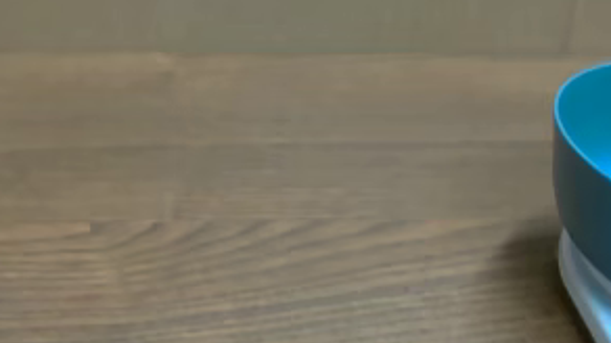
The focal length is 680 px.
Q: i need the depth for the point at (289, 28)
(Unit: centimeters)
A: Approximately 60.9 centimetres.
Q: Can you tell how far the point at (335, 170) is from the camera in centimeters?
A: Around 45.6 centimetres.
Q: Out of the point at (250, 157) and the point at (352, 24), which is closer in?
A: That's the point at (250, 157).
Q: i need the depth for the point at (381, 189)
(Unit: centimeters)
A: The depth is 43.9 centimetres.
